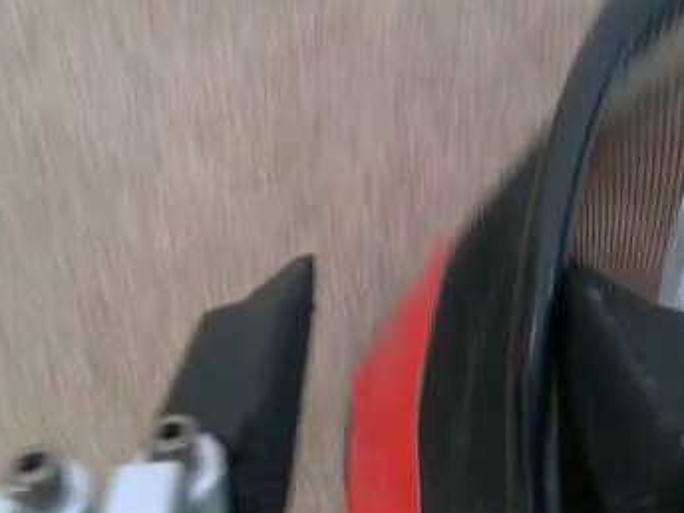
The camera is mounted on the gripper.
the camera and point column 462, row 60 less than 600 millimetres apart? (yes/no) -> yes
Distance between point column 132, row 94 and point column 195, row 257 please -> 80 millimetres
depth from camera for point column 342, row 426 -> 368 millimetres
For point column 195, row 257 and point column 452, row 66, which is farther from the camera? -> point column 452, row 66
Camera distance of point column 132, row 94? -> 380 millimetres
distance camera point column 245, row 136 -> 392 millimetres
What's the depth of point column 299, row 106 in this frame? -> 405 millimetres
